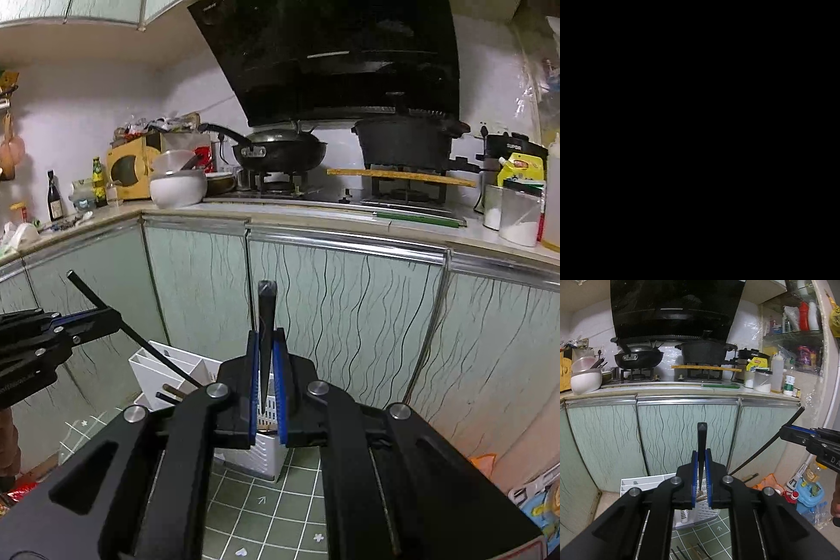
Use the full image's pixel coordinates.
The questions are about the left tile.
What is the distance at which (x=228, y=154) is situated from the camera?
4.002 ft

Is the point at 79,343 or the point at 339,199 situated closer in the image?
the point at 79,343

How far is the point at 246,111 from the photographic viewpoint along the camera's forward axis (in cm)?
99.9

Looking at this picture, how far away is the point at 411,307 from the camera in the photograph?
0.491 m

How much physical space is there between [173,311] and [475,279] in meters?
0.927

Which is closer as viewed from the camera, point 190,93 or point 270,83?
point 270,83

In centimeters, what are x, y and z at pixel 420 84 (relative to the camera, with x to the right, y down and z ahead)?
(48.4, -64.3, 61.1)

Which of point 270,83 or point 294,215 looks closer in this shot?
point 294,215

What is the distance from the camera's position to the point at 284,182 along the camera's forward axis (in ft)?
2.912

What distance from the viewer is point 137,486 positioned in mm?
45

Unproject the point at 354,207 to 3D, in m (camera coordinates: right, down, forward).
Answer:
(0.170, -0.162, 0.569)

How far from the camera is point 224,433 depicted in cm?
6.6

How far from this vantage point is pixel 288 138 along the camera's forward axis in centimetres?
69.6

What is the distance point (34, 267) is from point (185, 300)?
0.519 m

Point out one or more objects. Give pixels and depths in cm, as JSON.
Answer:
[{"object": "green tiled tabletop", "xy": [299, 482], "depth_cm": 33.1}, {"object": "white utensil caddy", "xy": [153, 374], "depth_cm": 32.7}, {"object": "long kitchen counter", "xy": [351, 224], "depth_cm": 49.5}]

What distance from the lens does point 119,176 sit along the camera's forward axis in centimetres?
104.5

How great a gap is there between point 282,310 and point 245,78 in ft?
2.989

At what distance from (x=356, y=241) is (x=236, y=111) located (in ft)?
3.349
